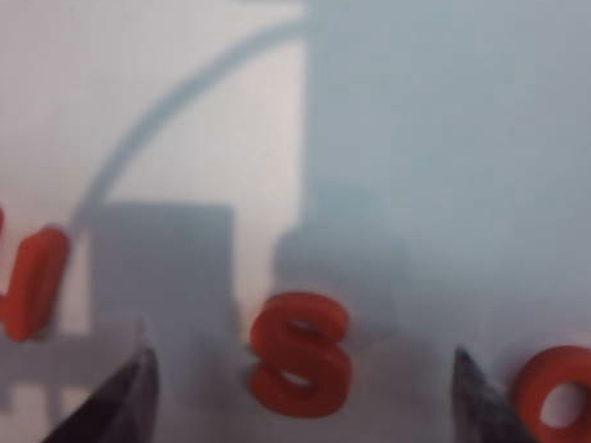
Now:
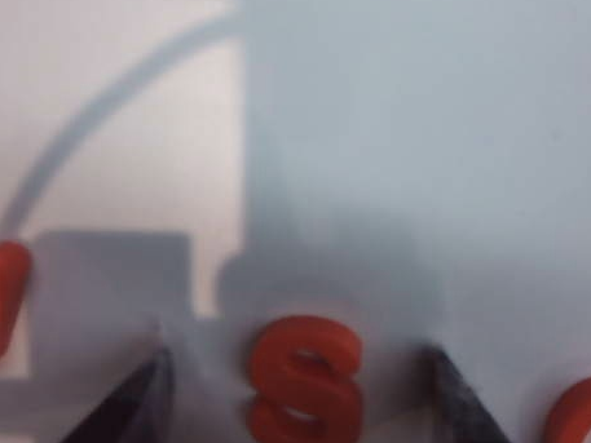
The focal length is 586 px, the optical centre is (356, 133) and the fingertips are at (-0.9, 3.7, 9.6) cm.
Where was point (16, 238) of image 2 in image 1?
[57, 222]
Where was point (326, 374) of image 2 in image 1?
[316, 341]
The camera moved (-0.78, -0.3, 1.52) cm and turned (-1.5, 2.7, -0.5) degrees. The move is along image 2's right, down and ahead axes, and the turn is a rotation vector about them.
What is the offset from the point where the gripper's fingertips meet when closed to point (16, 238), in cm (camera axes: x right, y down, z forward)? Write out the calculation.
Same point in image 1: (57, 222)
Lens distortion: small
Corrected for the turn = (57, 222) rotated by (1.5, -2.7, 0.5) degrees = (22, 206)
Parallax in y = 206 - 238 = -32 px
Pixels from centre = 206 - 133 = 73 px
Depth = (focal length * move down - pixels from centre * move ahead) / parallax = (586 * (-0.3) - 73 * 1.52) / (-32) = (-175.8 - 110.96) / (-32) = -286.76 / (-32) = 9.0 cm
Right of the camera = (x - centre x) * depth / focal length = (16 - 356) * 9.0 / 586 = -5.2 cm
Down from the camera = (y - centre y) * depth / focal length = (238 - 133) * 9.0 / 586 = 1.6 cm
Offset = (right, down, depth) - fingertips = (-5.2, 1.6, 9.0) - (-0.9, 3.7, 9.6) = (-4.3, -2.1, -0.6) cm
Between the fingers? no
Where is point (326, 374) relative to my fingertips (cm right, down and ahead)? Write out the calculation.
Same point in image 1: (316, 341)
Lens distortion: small
Corrected for the turn = (316, 341) rotated by (1.5, -2.7, 0.5) degrees = (287, 324)
Parallax in y = 324 - 374 = -50 px
Pixels from centre = 324 - 133 = 191 px
Depth = (focal length * move down - pixels from centre * move ahead) / parallax = (586 * (-0.3) - 191 * 1.52) / (-50) = (-175.8 - 290.32) / (-50) = -466.12 / (-50) = 9.3 cm
Right of the camera = (x - centre x) * depth / focal length = (326 - 356) * 9.3 / 586 = -0.5 cm
Down from the camera = (y - centre y) * depth / focal length = (374 - 133) * 9.3 / 586 = 3.8 cm
Offset = (right, down, depth) - fingertips = (-0.5, 3.8, 9.3) - (-0.9, 3.7, 9.6) = (0.4, 0.1, -0.3) cm
Between the fingers? yes
